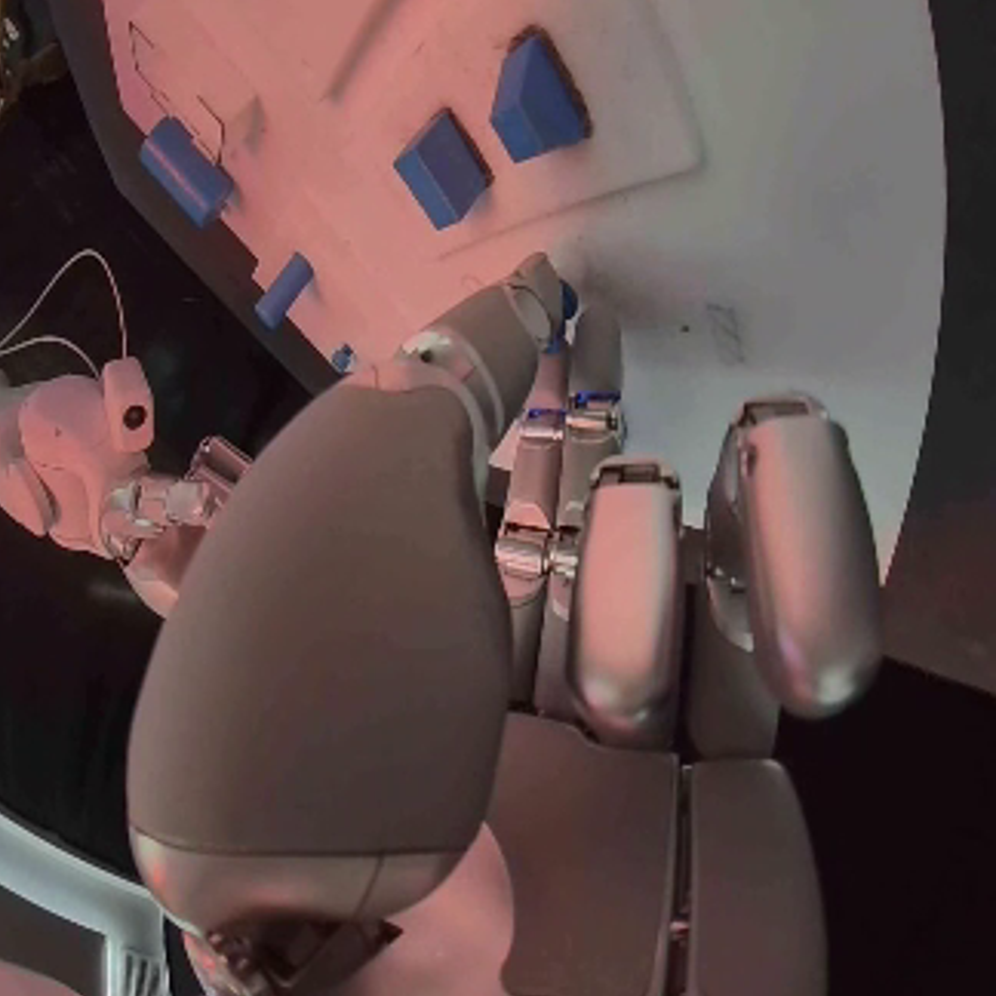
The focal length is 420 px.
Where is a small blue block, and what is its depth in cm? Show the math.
Position in the image: (441, 164)
Edge pixels: (419, 134), (468, 208)
Apparent size = √((468 − 419)² + (208 − 134)²) = 89 px
Physical size ≈ 2.3 cm
Distance from the camera = focal length × physical size / apparent size = 420 × 2.3 / 89 = 10.9 cm
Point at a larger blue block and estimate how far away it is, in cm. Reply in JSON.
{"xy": [539, 112], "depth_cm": 7.9}
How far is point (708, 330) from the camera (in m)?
0.119
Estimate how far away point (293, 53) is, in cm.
11.9
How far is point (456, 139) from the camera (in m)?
0.110
